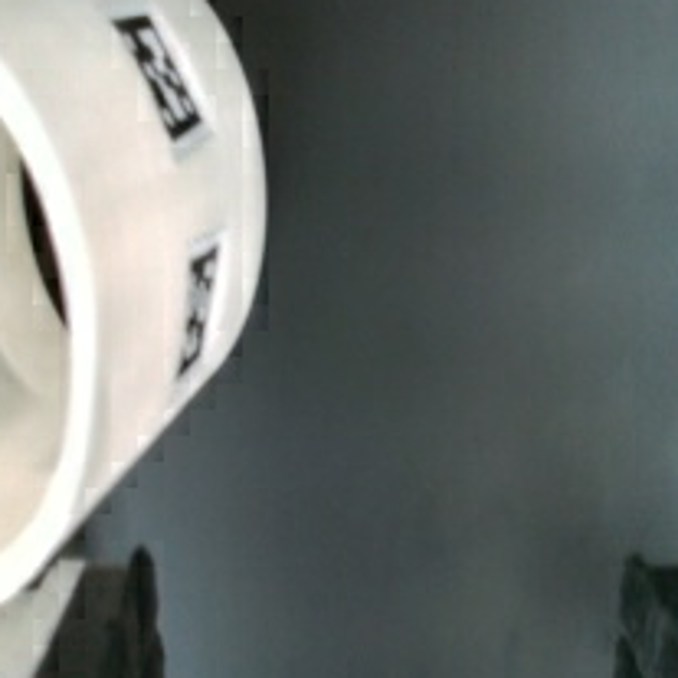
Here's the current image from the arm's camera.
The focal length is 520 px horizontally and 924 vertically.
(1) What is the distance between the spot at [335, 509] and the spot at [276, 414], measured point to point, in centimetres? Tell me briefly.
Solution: Just about 3.2 cm.
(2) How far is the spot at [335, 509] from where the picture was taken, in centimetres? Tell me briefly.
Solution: Depth: 20.6 cm.
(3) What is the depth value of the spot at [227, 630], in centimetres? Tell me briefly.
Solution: About 21.5 cm from the camera.
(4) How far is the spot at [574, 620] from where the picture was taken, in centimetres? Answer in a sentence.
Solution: The spot at [574, 620] sits about 21.3 cm away.
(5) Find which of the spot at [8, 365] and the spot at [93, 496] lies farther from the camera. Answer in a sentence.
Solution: I'd go with the spot at [8, 365].
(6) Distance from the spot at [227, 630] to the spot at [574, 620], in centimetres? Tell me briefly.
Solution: Looks like 14.3 cm.
